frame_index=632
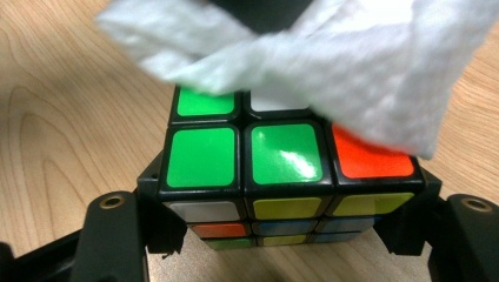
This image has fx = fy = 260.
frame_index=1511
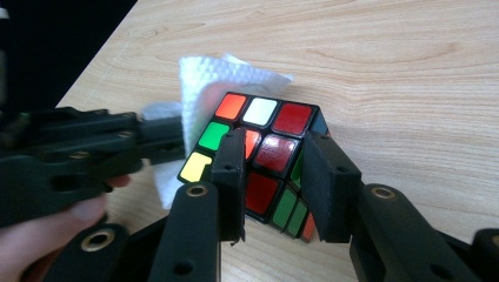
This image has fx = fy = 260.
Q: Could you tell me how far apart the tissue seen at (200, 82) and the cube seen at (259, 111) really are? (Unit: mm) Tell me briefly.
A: Around 35 mm, point to point.
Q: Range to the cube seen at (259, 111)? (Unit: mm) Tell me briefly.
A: Estimated at 106 mm.
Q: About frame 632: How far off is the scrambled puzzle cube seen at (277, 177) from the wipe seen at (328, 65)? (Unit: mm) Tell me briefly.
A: About 26 mm, straight-line.
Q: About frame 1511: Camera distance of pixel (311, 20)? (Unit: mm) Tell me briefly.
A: Roughly 230 mm.
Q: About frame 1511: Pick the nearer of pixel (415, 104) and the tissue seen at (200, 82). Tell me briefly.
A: The tissue seen at (200, 82) is the nearer one.
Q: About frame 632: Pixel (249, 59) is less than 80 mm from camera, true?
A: Yes
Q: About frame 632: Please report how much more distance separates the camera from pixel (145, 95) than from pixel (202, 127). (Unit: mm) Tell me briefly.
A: Pixel (145, 95) is 82 mm farther back.
